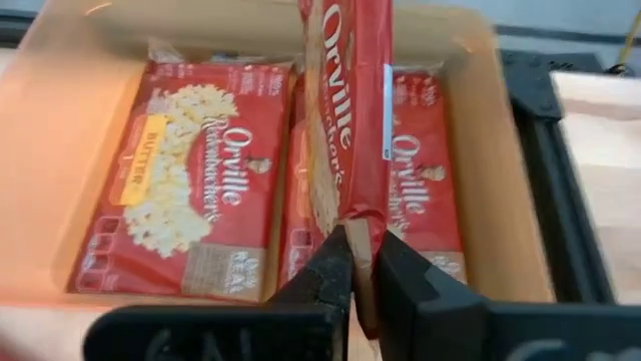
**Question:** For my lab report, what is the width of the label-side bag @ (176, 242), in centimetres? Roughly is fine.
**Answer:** About 9 cm.

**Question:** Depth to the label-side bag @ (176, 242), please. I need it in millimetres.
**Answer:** About 167 mm.

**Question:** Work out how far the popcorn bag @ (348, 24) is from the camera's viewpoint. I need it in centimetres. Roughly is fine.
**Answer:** About 10 cm.

